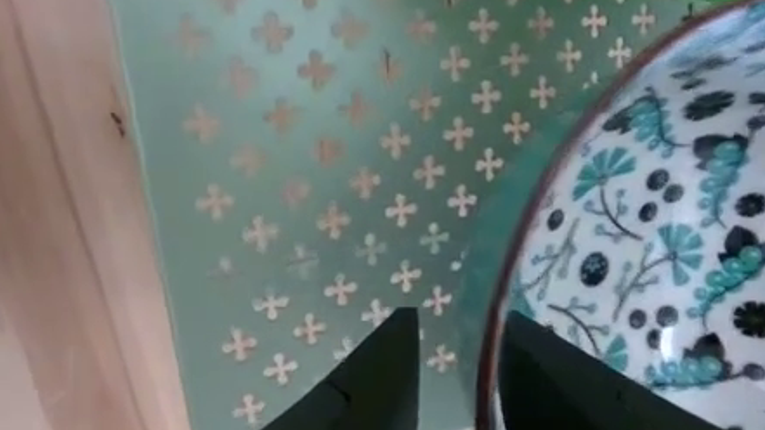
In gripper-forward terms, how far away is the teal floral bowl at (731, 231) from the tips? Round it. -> 4 centimeters
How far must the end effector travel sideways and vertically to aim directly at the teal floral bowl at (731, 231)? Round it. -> 7 centimeters right, 1 centimeter up
